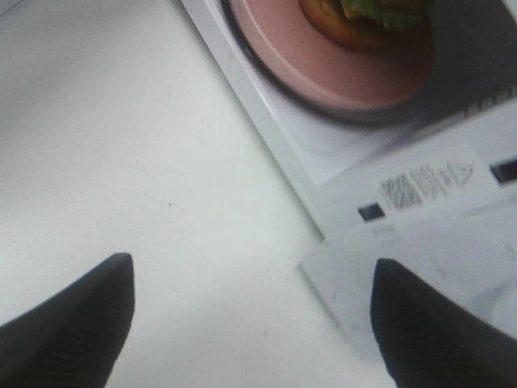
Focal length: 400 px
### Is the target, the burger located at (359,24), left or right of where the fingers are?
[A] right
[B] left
[A]

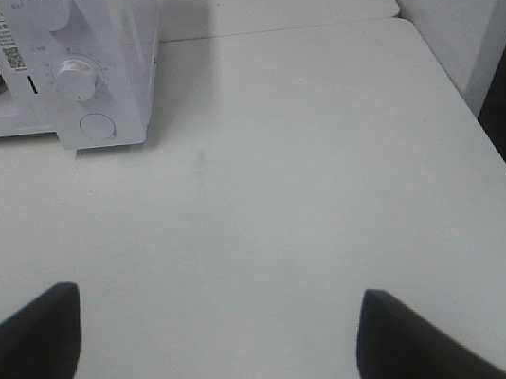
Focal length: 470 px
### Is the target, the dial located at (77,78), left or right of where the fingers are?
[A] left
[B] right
[A]

